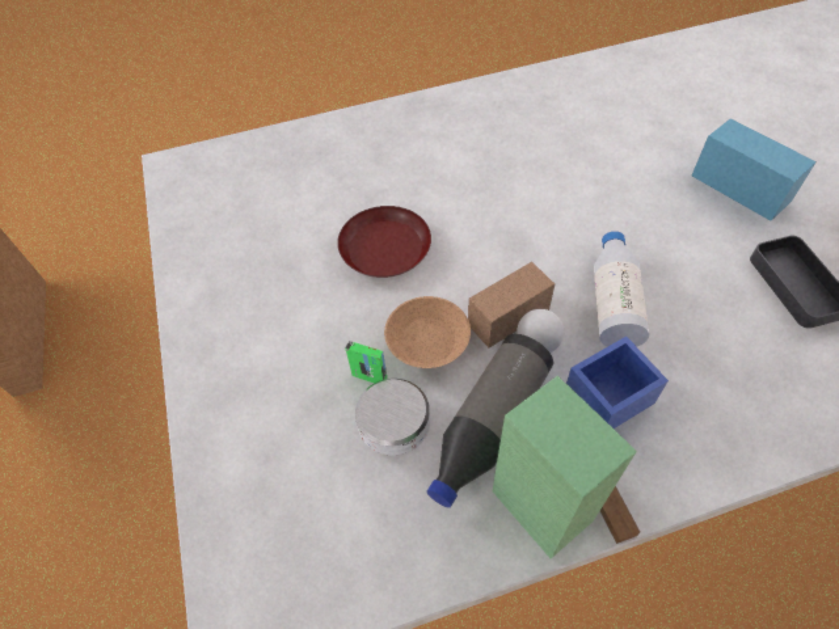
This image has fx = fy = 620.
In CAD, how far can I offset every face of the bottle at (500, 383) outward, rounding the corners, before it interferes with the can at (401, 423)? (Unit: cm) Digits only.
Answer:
2.3
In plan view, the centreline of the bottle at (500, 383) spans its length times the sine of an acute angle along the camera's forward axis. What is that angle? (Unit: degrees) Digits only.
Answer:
58
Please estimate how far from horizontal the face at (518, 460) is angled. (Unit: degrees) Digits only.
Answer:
90
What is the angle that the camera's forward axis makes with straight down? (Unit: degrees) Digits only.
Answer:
35
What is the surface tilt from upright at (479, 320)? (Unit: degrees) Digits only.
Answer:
1
